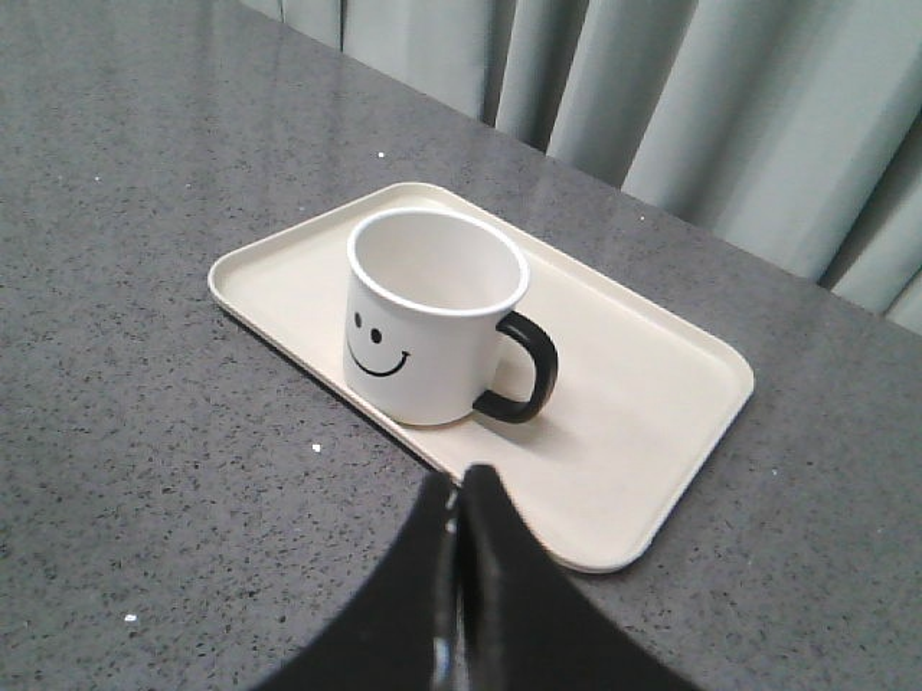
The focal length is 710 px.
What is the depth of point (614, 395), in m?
0.431
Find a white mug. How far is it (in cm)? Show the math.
Pixel: (440, 279)
Edges: (450, 212), (450, 421)
Span in the image = 421 − 212 = 209 px
True span ≈ 11.4 cm
Distance from the camera = focal length × true span / span in the image = 710 × 11.4 / 209 = 38.7 cm
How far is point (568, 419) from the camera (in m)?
0.408
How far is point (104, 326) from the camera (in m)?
0.405
